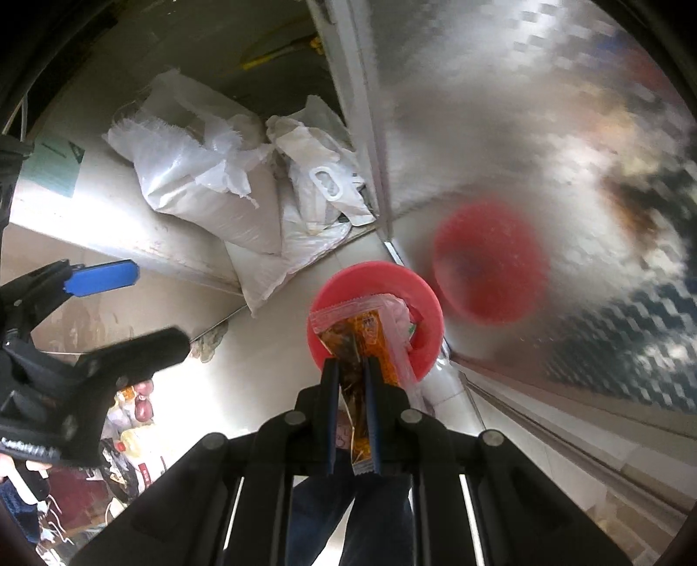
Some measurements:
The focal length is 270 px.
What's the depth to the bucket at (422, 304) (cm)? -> 44.7 centimeters
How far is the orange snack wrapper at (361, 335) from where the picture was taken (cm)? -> 12.7 centimeters
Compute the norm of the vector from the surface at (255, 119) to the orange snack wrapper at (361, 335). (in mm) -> 395 millimeters
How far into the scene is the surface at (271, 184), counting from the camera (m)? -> 0.431 meters
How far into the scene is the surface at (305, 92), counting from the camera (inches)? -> 12.9 inches
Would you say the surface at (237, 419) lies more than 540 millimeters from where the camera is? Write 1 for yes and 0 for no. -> 1
